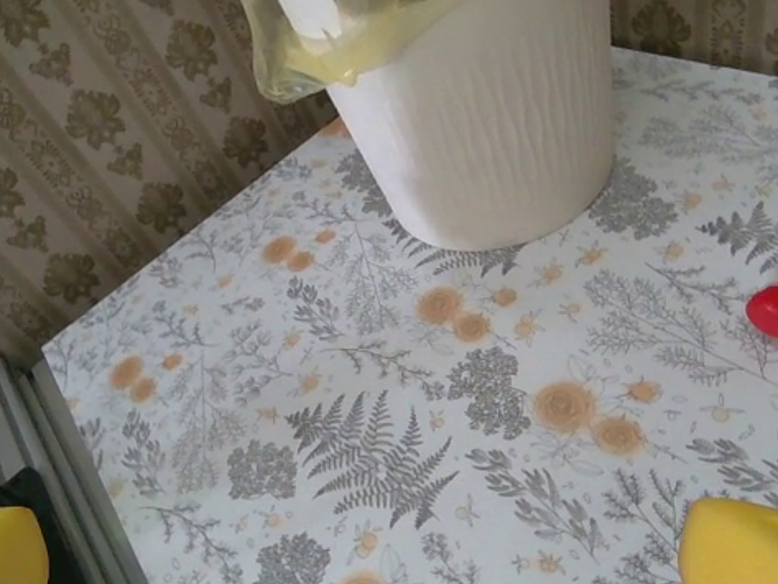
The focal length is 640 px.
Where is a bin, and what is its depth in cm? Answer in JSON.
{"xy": [446, 18], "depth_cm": 40.6}
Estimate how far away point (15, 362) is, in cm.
78.8
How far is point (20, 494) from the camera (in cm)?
57.6
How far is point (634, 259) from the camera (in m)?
0.517
